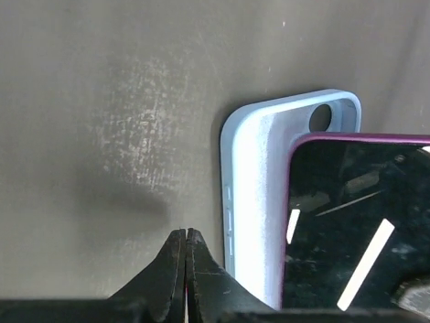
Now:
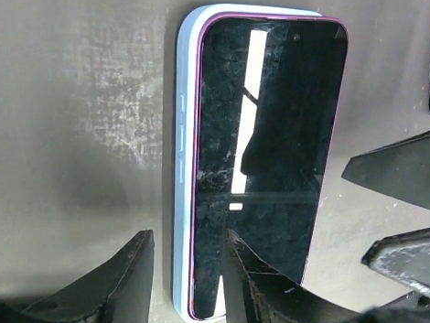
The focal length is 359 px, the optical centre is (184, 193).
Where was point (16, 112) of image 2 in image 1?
[138, 160]
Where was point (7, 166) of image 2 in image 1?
[120, 204]
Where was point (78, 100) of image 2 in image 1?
[185, 155]
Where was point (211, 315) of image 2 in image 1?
out of view
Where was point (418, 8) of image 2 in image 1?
out of view
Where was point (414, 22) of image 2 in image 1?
out of view
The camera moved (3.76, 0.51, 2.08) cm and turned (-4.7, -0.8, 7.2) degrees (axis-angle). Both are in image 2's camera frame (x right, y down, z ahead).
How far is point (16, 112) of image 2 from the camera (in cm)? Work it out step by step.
Same point in image 1: (138, 160)
Lens distortion: small
Corrected for the turn = (138, 160) rotated by (4.7, 0.8, -7.2) degrees = (137, 136)
Parallax in x = 137 - 16 = 121 px
Pixels from centre = 137 - 184 = -47 px
Depth = (focal length · move right - pixels from centre · move ahead) / parallax = (359 · 3.76 - (-47) · 2.08) / 121 = (1349.84 - (-97.76)) / 121 = 1447.6 / 121 = 12.0 cm
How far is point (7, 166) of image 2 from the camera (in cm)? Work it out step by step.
Same point in image 1: (120, 204)
Lens distortion: small
Corrected for the turn = (120, 204) rotated by (4.7, 0.8, -7.2) degrees = (125, 182)
Parallax in x = 125 - 7 = 118 px
Pixels from centre = 125 - 184 = -59 px
Depth = (focal length · move right - pixels from centre · move ahead) / parallax = (359 · 3.76 - (-59) · 2.08) / 118 = (1349.84 - (-122.72)) / 118 = 1472.56 / 118 = 12.5 cm
